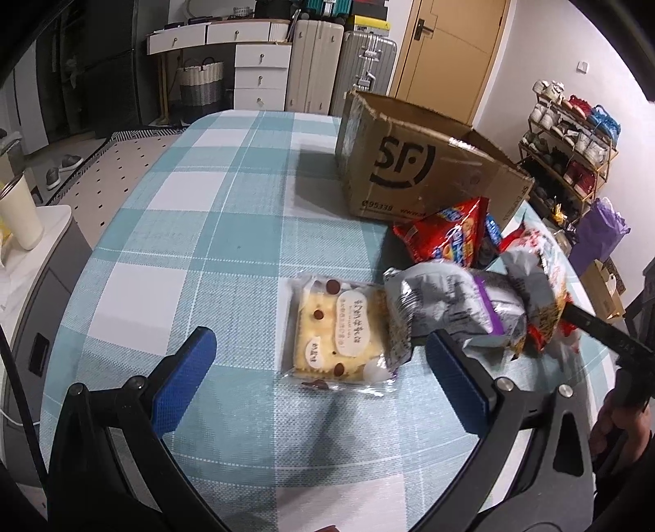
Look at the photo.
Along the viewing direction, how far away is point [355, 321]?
197 mm.
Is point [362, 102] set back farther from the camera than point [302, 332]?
Yes.
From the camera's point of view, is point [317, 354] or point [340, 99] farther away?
Point [340, 99].
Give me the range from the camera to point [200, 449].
126 mm.
